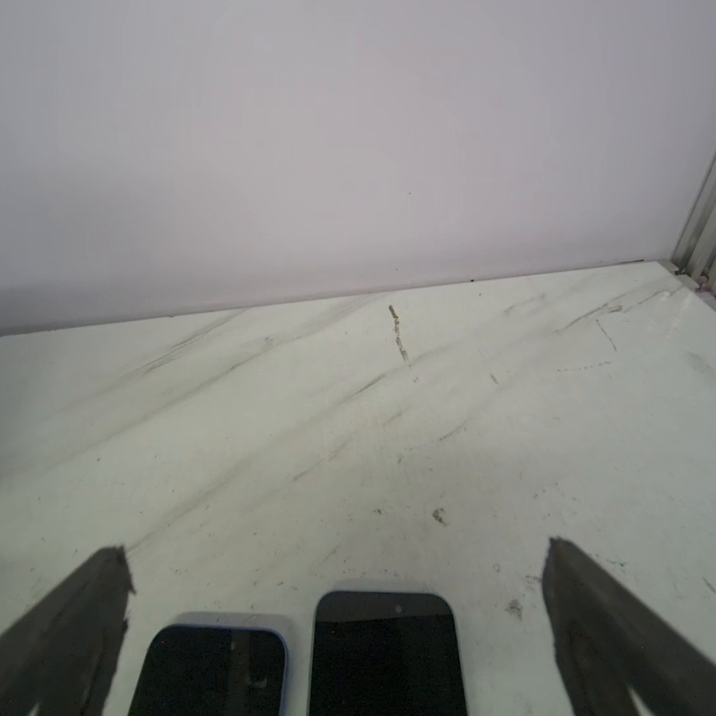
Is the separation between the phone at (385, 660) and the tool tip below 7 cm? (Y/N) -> N.
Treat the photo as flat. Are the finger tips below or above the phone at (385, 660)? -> Above.
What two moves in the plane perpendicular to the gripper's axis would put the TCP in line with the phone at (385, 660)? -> 2.8 cm right, 14.0 cm down.
